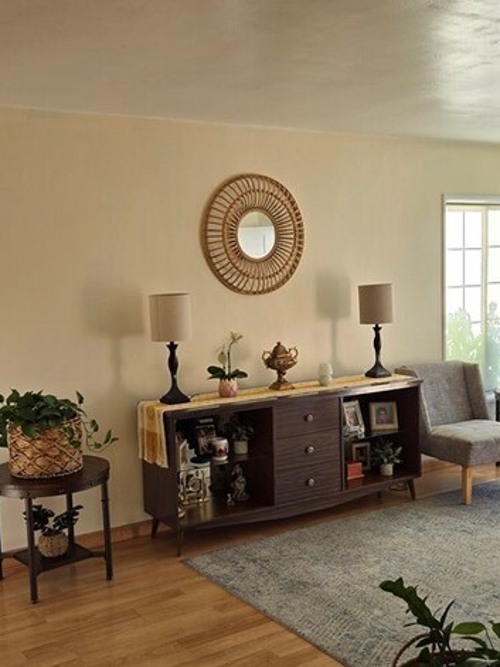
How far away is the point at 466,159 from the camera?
6.37 meters

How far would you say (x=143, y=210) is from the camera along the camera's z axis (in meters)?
4.92

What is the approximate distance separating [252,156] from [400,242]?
4.57 feet

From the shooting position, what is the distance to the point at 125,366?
4.92 m

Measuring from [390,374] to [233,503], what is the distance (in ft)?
4.76

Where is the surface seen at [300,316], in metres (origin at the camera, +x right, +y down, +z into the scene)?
(0.35, -0.11, 5.58)

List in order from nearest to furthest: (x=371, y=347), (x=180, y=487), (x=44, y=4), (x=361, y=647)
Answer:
(x=44, y=4) → (x=361, y=647) → (x=180, y=487) → (x=371, y=347)

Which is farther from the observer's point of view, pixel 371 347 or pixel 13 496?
pixel 371 347

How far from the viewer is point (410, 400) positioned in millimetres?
5636

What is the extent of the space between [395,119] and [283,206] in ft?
2.93

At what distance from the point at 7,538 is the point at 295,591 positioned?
1.63m

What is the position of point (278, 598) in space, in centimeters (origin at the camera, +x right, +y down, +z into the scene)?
(14, 128, 399)

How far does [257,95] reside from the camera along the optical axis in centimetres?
423

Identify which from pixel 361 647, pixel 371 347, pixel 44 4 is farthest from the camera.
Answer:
pixel 371 347

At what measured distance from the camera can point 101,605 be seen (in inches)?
158

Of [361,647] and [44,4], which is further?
[361,647]

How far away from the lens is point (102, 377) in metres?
4.84

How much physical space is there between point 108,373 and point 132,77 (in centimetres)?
179

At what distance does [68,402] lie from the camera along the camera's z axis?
423cm

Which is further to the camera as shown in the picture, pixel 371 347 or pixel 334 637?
pixel 371 347

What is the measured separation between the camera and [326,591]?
404cm

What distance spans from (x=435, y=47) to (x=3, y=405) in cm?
279

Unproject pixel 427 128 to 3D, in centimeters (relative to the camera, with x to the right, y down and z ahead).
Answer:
(118, -136, 548)
